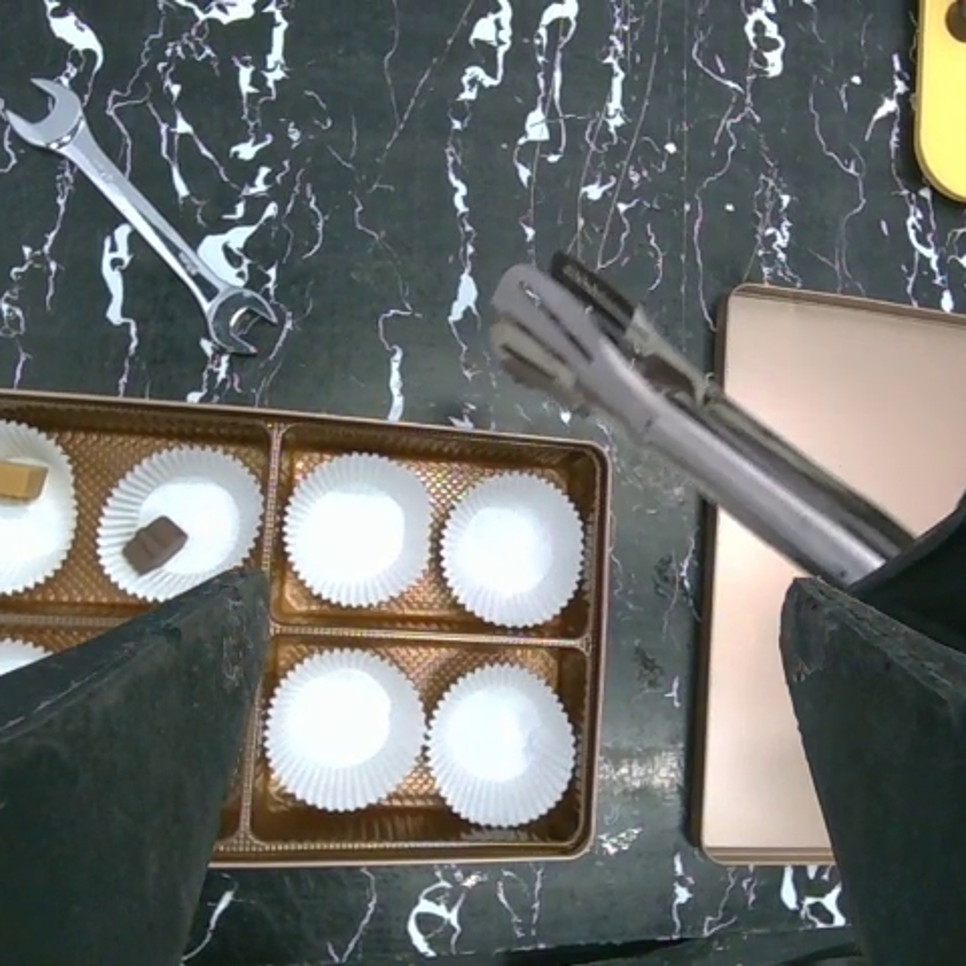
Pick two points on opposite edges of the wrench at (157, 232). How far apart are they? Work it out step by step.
True span ≈ 14.6 cm
Opposite edges: (47, 115), (248, 329)
Apparent span = √((248 - 47)² + (329 - 115)²) = 294 px
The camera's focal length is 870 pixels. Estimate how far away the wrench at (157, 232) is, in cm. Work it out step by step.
Depth = focal length · true span / apparent span = 870 · 14.6 / 294 = 43.2 cm
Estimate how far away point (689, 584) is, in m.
0.49
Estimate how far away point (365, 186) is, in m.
0.47
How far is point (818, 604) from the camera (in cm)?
13.2
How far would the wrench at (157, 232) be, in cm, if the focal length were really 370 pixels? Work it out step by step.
Depth = focal length · true span / apparent span = 370 · 14.6 / 294 = 18.4 cm
